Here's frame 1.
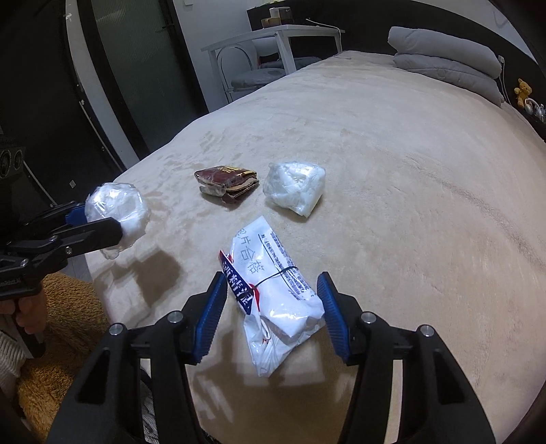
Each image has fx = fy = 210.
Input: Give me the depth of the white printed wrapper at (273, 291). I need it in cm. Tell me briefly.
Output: I'd say 10.0 centimetres.
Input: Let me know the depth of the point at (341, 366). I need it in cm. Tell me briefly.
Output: Roughly 11.6 centimetres.
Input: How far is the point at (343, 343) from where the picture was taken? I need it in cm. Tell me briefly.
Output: 6.8 centimetres from the camera.
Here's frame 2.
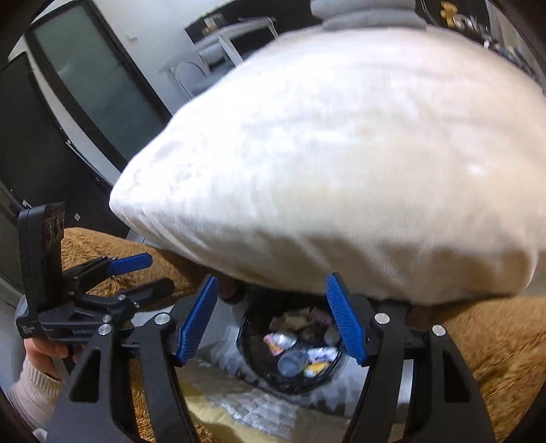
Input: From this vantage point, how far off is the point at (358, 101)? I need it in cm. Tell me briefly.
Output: Somewhere near 21.6 centimetres.
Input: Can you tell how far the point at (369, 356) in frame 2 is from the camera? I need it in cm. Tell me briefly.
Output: It's roughly 5.8 centimetres from the lens.
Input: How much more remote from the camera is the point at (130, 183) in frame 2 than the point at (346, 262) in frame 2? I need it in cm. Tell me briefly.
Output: Estimated 16.5 centimetres.
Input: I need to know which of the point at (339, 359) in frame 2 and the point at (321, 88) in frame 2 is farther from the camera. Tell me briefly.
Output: The point at (339, 359) in frame 2 is further.
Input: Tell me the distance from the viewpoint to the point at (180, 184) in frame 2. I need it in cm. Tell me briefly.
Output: Somewhere near 26.2 centimetres.
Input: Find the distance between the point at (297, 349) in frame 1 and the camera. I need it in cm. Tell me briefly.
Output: 12.9 centimetres.
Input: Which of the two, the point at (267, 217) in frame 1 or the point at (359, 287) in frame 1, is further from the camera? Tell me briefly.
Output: It would be the point at (267, 217) in frame 1.
